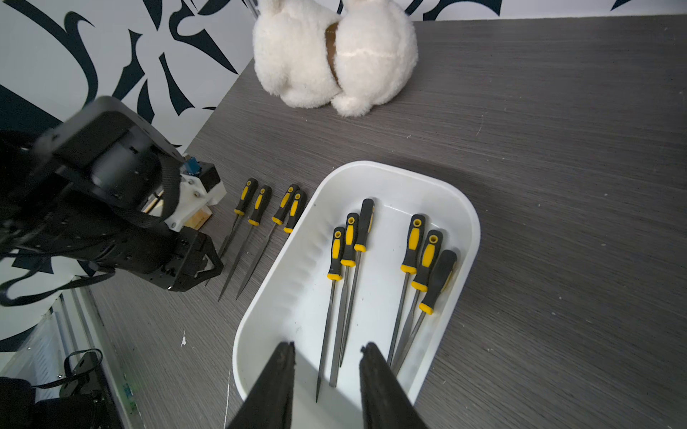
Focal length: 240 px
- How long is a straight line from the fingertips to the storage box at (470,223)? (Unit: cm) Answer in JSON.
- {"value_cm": 15.8}
